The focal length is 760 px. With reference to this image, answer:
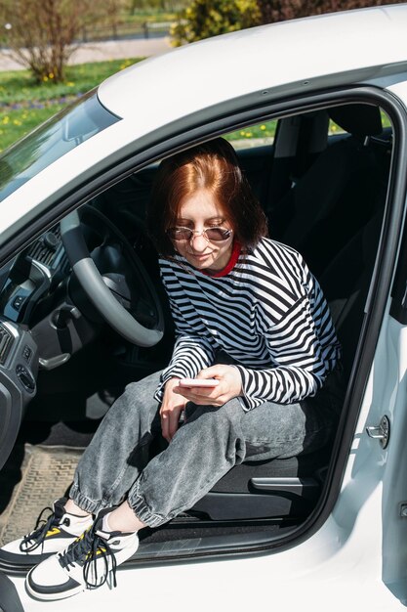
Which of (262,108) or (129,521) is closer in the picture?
(262,108)

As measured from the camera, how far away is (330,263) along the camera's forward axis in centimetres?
219

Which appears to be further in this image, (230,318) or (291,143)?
(291,143)

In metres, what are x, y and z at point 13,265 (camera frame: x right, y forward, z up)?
(-0.53, 2.12, 0.11)

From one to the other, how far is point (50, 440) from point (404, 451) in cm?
143

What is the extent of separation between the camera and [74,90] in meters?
9.74

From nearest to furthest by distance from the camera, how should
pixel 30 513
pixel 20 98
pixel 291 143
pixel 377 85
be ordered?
pixel 377 85 → pixel 30 513 → pixel 291 143 → pixel 20 98

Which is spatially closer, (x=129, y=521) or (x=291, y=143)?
(x=129, y=521)

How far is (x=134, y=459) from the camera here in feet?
6.17

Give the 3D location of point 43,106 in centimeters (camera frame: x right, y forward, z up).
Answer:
(-189, 894, 236)

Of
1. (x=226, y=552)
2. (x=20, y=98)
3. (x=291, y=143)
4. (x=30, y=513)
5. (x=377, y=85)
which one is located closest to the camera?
(x=377, y=85)

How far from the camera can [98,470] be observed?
1.84 metres

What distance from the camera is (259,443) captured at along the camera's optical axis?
178 cm

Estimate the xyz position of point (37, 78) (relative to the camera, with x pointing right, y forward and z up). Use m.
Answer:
(-2.39, 10.88, 3.26)

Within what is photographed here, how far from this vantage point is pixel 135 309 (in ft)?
6.75

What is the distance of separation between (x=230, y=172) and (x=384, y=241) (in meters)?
0.40

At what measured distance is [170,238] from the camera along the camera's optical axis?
1815mm

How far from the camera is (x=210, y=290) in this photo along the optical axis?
1.87 meters

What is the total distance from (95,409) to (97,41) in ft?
34.2

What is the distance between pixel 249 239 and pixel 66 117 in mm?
576

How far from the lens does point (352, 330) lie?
190cm

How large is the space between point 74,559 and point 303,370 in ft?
2.27

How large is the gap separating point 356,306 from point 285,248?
10.1 inches
